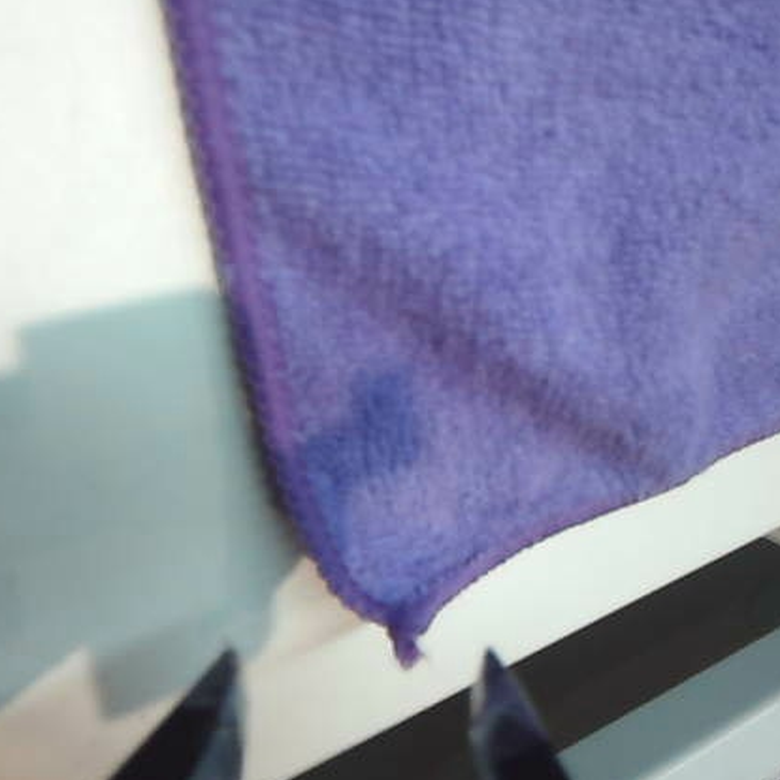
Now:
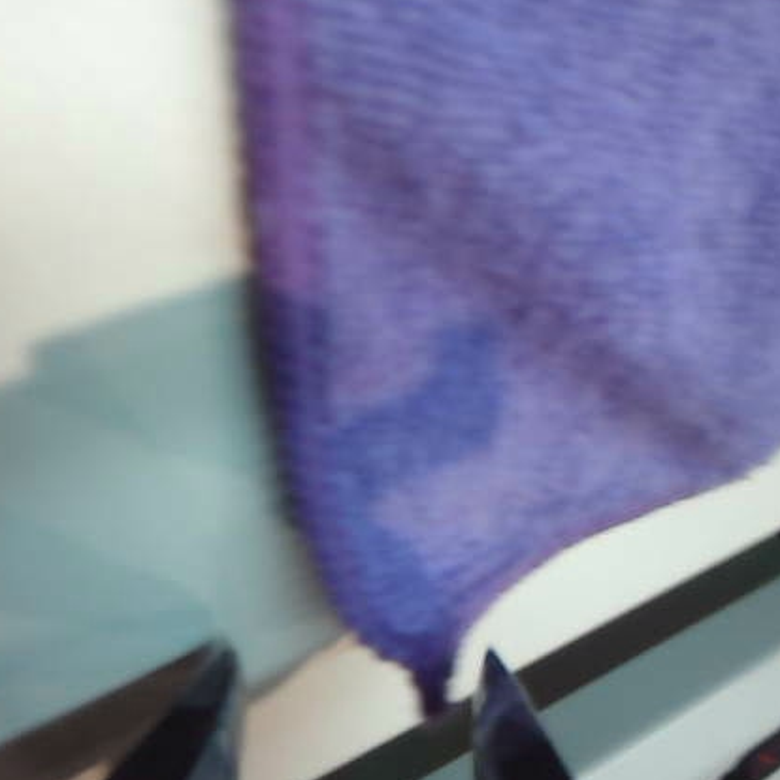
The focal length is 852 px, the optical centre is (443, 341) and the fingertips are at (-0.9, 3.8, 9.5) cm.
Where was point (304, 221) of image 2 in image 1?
[258, 278]
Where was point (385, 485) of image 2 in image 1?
[352, 482]
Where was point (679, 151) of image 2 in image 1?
[543, 214]
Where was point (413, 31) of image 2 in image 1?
[315, 145]
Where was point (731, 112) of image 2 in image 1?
[581, 183]
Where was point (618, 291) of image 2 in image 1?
[508, 318]
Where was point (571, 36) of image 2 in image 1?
[436, 139]
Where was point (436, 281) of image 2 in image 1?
[364, 318]
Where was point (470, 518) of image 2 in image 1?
[432, 514]
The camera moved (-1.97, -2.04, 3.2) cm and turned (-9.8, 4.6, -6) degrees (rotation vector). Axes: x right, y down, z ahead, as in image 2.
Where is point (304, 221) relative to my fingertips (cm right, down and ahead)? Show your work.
Same point in image 1: (258, 278)
Lens distortion: small
Without the rotation = (258, 278) rotated by (9.8, -4.6, 6) degrees = (194, 101)
Shift in y = 101 − 221 = -120 px
Pixels from centre = 101 − 341 = -240 px
Depth = (focal length × move down − pixels from centre × move ahead) / shift = (852 × (-2.04) − (-240) × 3.2) / (-120) = (-1738.08 − (-768)) / (-120) = -970.08 / (-120) = 8.1 cm
Right of the camera = (x − centre x) × depth / focal length = (304 − 443) × 8.1 / 852 = -1.3 cm
Down from the camera = (y − centre y) × depth / focal length = (221 − 341) × 8.1 / 852 = -1.1 cm
Offset = (right, down, depth) − fingertips = (-1.3, -1.1, 8.1) − (-0.9, 3.8, 9.5) = (-0.4, -4.9, -1.4) cm
Is that point where the fingertips would close? no
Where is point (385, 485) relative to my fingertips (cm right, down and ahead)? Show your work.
Same point in image 1: (352, 482)
Lens distortion: small
Without the rotation = (352, 482) rotated by (9.8, -4.6, 6) degrees = (277, 322)
Shift in y = 322 − 485 = -163 px
Pixels from centre = 322 − 341 = -19 px
Depth = (focal length × move down − pixels from centre × move ahead) / shift = (852 × (-2.04) − (-19) × 3.2) / (-163) = (-1738.08 − (-60.8)) / (-163) = -1677.28 / (-163) = 10.3 cm
Right of the camera = (x − centre x) × depth / focal length = (385 − 443) × 10.3 / 852 = -0.7 cm
Down from the camera = (y − centre y) × depth / focal length = (485 − 341) × 10.3 / 852 = 1.7 cm
Offset = (right, down, depth) − fingertips = (-0.7, 1.7, 10.3) − (-0.9, 3.8, 9.5) = (0.2, -2.1, 0.8) cm
Is that point where the fingertips would close? no
